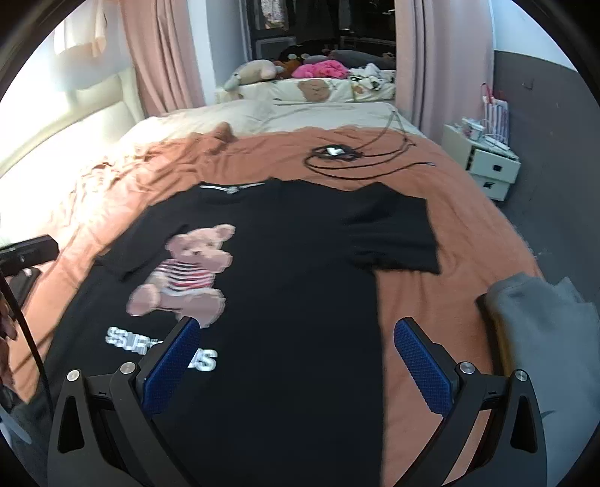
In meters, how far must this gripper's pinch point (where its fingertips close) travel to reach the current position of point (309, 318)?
0.166

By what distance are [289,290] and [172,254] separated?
9.53 inches

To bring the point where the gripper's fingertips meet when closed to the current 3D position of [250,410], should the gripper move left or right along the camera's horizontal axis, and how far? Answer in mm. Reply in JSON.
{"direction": "left", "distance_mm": 47}

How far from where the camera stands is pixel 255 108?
1.084 meters

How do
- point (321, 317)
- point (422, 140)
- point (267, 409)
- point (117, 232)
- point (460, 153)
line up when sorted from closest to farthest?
point (267, 409), point (321, 317), point (117, 232), point (422, 140), point (460, 153)

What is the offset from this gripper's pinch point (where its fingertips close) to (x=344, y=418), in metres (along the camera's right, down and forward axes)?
(0.046, 0.121, 0.069)

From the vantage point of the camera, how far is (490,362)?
0.692 ft

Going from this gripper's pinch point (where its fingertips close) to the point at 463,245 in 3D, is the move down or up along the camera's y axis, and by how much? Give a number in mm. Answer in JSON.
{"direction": "up", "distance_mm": 59}

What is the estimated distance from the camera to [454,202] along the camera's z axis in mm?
441

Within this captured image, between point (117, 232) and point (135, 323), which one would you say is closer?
point (135, 323)

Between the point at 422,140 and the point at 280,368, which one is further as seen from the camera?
the point at 422,140

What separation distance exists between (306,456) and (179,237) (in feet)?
1.433

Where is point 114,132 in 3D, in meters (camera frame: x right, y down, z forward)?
(-1.249, -0.863, 1.160)

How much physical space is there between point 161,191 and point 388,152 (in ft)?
2.213

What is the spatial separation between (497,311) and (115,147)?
1.493 meters

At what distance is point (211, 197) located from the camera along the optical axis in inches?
21.76

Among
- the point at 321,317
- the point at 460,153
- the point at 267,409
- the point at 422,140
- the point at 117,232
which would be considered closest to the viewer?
the point at 267,409

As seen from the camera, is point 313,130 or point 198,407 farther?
point 313,130

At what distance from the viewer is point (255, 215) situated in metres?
0.478

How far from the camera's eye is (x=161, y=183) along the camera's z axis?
0.664 metres

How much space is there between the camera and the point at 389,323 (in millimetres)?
279

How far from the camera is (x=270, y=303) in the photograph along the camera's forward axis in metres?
0.312

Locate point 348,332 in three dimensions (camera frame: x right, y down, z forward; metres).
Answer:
(0.062, 0.087, 0.271)

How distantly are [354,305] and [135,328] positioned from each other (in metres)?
0.312

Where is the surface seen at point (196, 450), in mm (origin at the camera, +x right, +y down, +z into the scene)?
(-103, 200, 177)

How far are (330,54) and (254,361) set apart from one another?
185.9cm

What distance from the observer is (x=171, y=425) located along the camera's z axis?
0.643 ft
